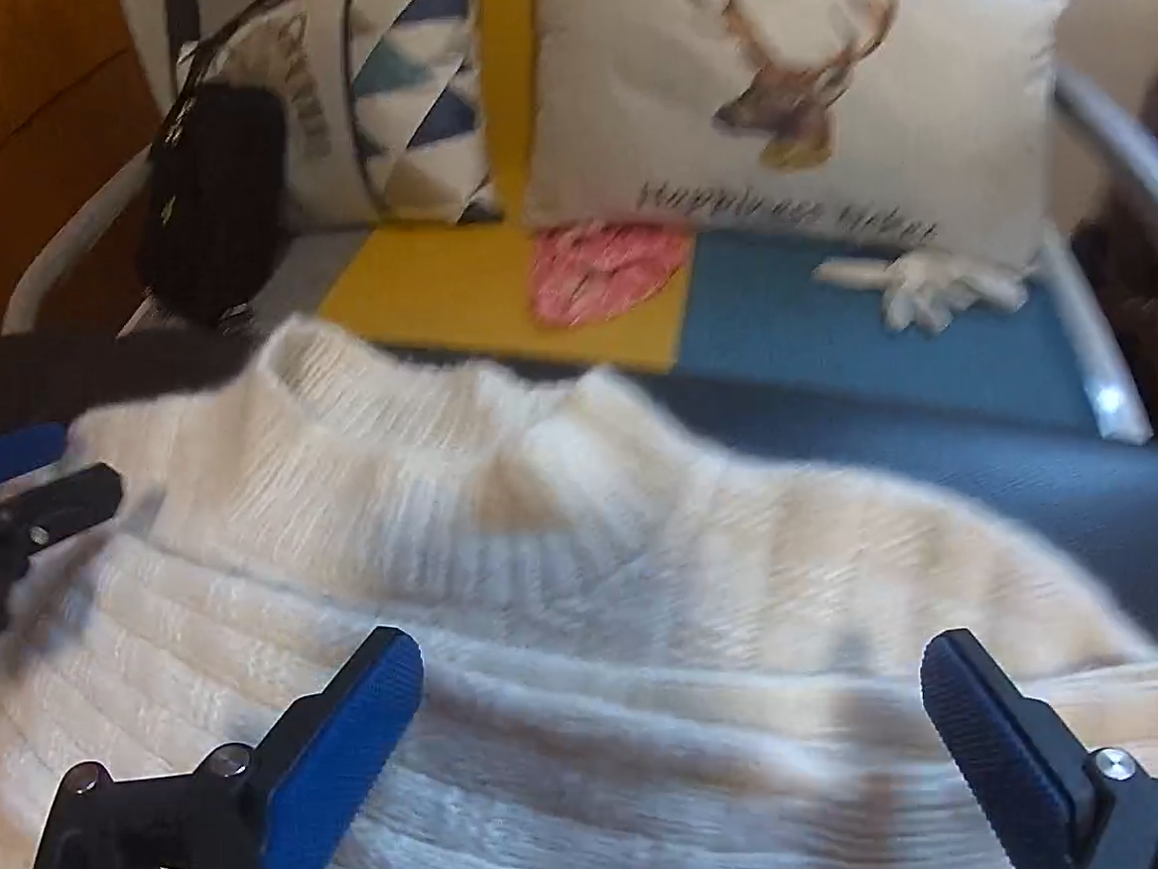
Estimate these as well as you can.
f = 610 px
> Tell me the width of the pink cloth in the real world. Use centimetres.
12.9 cm
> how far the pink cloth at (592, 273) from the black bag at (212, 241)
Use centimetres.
41.3 cm
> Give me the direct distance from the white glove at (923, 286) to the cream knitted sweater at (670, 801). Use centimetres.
49.8 cm
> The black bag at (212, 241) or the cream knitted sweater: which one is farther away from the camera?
The black bag
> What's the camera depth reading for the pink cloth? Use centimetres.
52.1 cm
